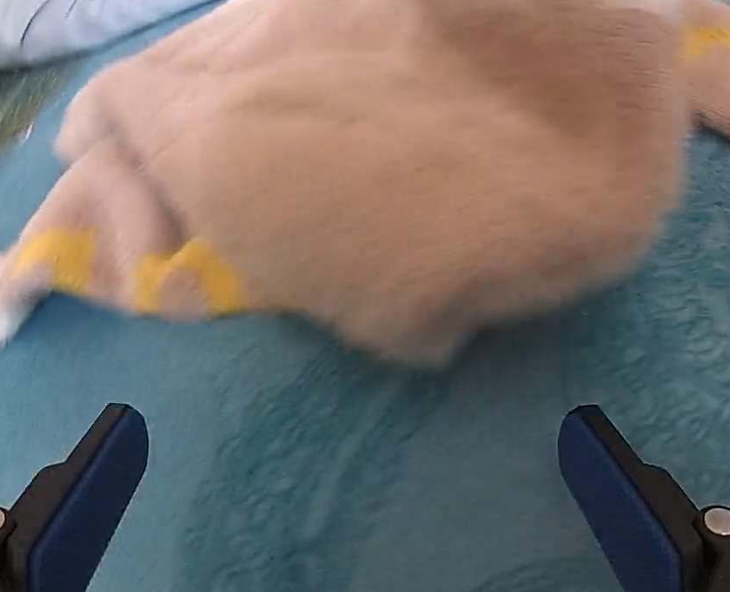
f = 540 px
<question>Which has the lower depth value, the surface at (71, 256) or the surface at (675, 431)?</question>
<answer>The surface at (675, 431) is closer to the camera.</answer>
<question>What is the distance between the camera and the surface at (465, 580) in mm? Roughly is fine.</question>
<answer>Roughly 116 mm.</answer>
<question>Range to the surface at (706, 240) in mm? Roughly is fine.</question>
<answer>Estimated at 149 mm.</answer>
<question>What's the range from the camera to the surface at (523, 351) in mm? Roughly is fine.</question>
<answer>About 149 mm.</answer>
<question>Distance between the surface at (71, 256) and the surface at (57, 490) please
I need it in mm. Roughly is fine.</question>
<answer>Estimated: 143 mm.</answer>
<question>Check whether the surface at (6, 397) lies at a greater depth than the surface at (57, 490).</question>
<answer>Yes.</answer>
